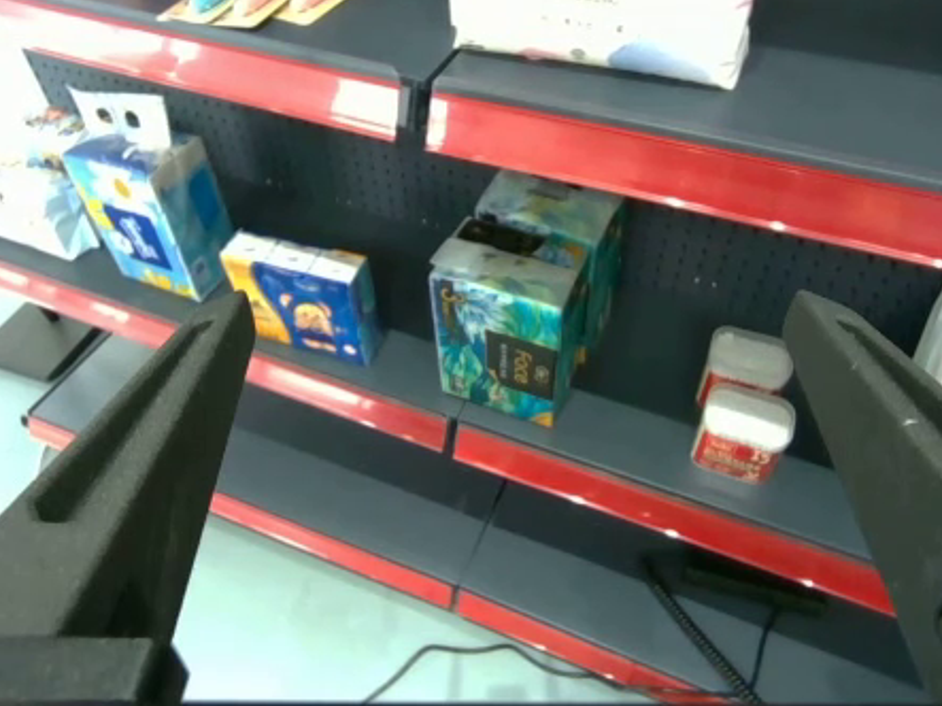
Q: I'm curious how wide the small jar at (x=743, y=439) is. Round it.
A: ~8 cm
Q: In the actual world, the small jar at (x=743, y=439) is how far from the teal box at (x=507, y=298)? Round it.
A: ~26 cm
Q: From where this photo was taken, how far away is the small jar at (x=743, y=439)? Round it.
A: ~66 cm
Q: How far is the teal box at (x=507, y=298) from me, looking through this camera? Round it.
A: ~62 cm
